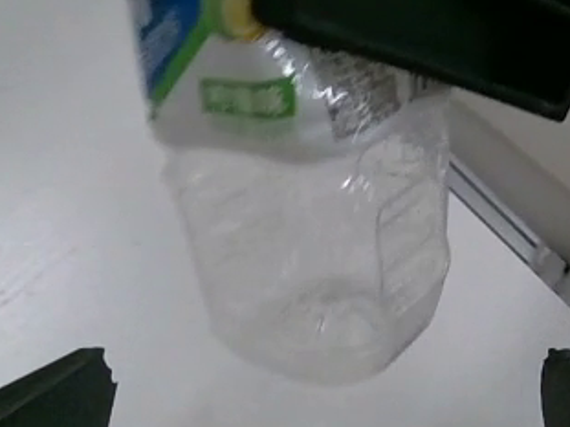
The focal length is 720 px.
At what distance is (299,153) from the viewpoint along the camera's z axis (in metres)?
0.165

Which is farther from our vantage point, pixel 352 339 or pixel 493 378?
pixel 493 378

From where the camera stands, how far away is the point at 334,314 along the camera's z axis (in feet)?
0.654

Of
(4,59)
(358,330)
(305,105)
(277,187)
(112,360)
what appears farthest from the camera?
(4,59)

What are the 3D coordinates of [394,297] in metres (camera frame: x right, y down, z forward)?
(0.031, 0.023, 0.197)

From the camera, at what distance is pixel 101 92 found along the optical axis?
59.9cm

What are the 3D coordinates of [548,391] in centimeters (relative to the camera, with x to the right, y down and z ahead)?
(5.3, 3.6, 13.8)

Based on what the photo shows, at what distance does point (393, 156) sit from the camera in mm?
177

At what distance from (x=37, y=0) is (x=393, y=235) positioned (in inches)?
20.27

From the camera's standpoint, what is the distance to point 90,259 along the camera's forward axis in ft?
1.729

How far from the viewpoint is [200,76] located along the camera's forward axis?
0.164m

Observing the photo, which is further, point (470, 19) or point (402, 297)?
point (402, 297)

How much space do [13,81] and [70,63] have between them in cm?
4.9

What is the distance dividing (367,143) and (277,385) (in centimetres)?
40.1

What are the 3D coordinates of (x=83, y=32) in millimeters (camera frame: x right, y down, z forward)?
(-164, -147, 621)

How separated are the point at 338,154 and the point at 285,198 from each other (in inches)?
0.85

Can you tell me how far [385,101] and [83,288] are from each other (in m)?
0.391

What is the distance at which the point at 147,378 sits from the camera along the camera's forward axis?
502mm

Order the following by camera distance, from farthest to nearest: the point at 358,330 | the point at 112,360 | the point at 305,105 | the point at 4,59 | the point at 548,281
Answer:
the point at 548,281 → the point at 4,59 → the point at 112,360 → the point at 358,330 → the point at 305,105

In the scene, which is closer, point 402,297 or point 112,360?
point 402,297

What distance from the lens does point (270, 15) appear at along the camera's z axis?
0.149 m

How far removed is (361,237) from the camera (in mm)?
185
